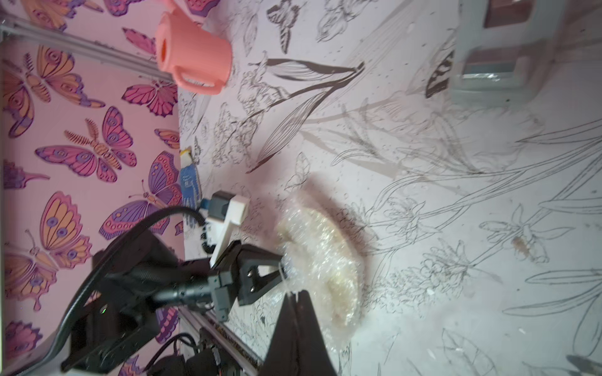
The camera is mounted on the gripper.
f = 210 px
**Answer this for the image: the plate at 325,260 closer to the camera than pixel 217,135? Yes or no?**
yes

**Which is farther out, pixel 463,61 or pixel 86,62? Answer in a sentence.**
Pixel 86,62 is further away.

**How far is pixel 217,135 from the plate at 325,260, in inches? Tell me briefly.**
About 15.7 inches apart.

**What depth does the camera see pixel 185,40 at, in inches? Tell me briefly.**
Estimated at 15.3 inches.

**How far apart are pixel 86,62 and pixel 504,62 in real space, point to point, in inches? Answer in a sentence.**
I get 36.5 inches.

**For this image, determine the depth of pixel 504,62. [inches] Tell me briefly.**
Somewhere near 5.2 inches.

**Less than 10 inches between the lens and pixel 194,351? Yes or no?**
no

